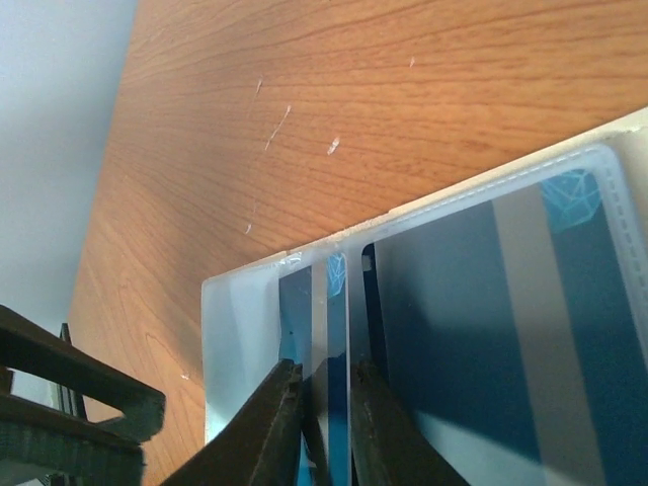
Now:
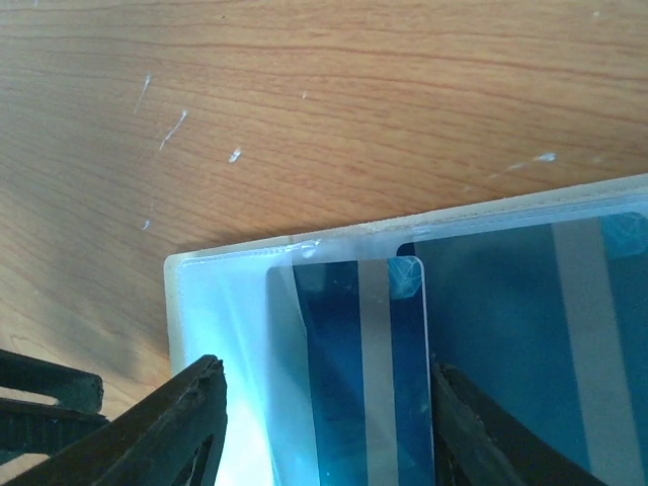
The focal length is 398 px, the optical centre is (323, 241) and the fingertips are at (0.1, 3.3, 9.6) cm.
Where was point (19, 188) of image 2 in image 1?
[162, 200]
